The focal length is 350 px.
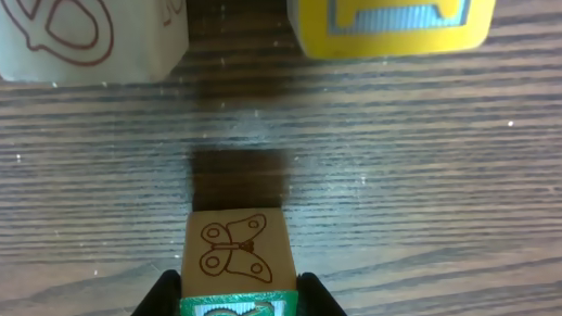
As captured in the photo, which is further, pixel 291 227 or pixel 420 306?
pixel 420 306

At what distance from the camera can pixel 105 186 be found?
4.20 inches

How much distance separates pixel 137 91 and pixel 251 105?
0.031 metres

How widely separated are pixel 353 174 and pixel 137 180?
6.7 cm

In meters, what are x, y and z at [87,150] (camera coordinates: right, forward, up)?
(-0.058, 0.100, 0.002)

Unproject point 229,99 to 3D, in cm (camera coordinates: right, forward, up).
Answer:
(-1.4, 9.5, 1.6)

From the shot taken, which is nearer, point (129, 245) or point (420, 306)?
point (129, 245)

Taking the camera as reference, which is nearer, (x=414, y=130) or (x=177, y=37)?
(x=177, y=37)

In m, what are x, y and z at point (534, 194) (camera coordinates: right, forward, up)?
(0.080, 0.117, -0.012)

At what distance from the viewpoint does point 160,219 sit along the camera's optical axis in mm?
115

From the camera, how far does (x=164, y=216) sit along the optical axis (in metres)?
0.114

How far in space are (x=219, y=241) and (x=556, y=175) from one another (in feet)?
0.340

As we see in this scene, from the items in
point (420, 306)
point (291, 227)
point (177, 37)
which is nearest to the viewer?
point (177, 37)

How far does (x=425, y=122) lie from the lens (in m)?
0.102

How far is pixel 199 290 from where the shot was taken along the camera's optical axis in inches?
3.30

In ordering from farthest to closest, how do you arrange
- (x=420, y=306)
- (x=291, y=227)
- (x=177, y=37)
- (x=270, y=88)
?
(x=420, y=306)
(x=291, y=227)
(x=270, y=88)
(x=177, y=37)

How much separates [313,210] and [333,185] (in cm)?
1.1

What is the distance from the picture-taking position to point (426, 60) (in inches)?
3.68

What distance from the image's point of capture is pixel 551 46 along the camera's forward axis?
0.094 metres

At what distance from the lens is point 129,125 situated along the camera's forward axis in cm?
9.7

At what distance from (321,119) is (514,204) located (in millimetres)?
71

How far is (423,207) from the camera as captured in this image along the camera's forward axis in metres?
0.118

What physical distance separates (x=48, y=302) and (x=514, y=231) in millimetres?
176
